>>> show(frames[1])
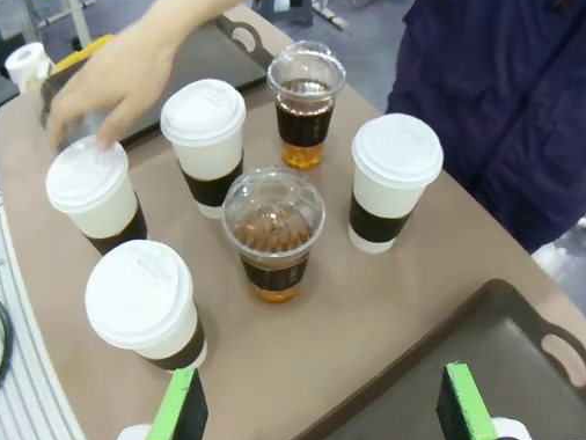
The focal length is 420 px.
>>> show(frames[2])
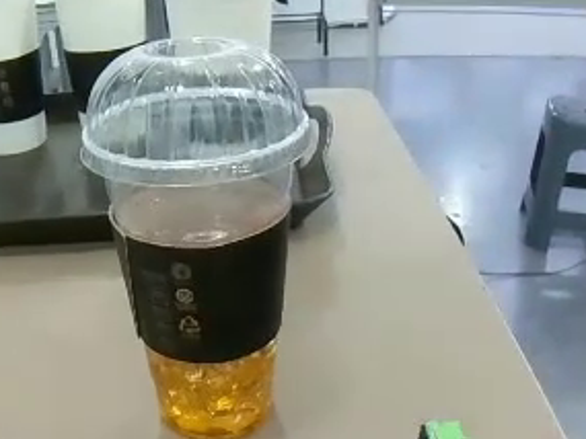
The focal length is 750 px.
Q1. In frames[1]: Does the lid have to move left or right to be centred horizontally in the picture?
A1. left

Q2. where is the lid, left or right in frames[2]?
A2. left

